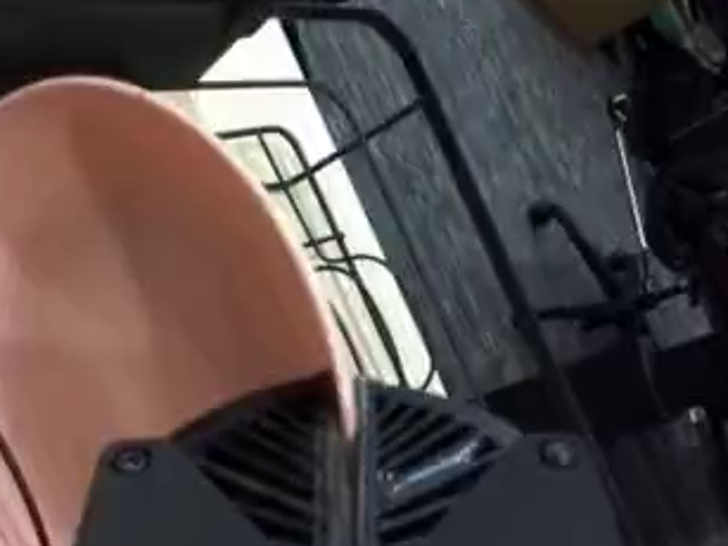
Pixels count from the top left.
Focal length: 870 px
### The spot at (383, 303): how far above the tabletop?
0mm

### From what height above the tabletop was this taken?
305mm

